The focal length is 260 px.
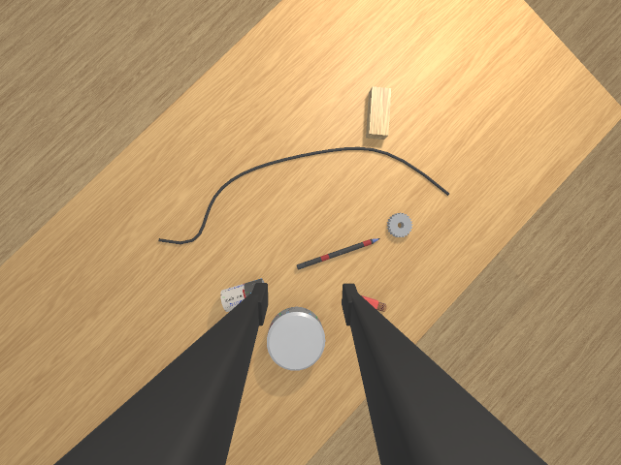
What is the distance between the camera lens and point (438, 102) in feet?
1.403

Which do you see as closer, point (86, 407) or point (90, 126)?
point (86, 407)

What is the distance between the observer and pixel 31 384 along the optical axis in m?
0.379

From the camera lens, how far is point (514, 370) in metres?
1.421

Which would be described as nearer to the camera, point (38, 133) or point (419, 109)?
point (419, 109)

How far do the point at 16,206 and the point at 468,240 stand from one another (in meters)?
1.858

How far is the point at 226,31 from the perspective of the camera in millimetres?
1323

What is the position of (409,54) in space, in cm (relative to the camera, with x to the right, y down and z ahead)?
(16.2, -29.0, 42.5)

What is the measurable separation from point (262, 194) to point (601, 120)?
0.592 meters

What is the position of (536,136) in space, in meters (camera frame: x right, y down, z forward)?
(0.381, -0.163, 0.440)

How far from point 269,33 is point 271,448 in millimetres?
647

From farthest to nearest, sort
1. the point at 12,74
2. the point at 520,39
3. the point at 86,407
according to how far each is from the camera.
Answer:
the point at 12,74
the point at 520,39
the point at 86,407

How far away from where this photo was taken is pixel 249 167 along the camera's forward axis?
405mm

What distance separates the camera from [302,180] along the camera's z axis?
41.0 cm

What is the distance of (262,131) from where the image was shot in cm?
40.7

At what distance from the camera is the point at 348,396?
0.413 metres

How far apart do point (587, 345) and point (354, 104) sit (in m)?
1.988
